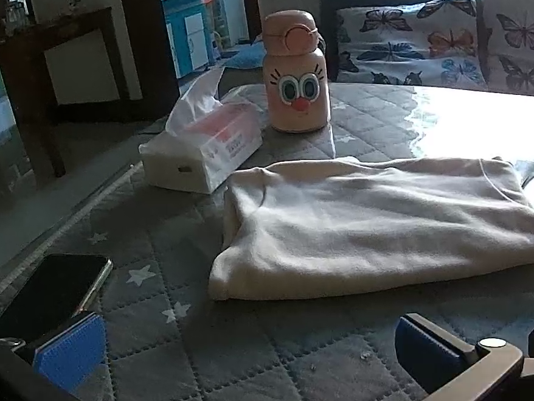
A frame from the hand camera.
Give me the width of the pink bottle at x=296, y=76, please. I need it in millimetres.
about 80 mm
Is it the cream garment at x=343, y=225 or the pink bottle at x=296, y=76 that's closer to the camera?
the cream garment
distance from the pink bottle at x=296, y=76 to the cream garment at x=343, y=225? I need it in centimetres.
about 25.4 cm
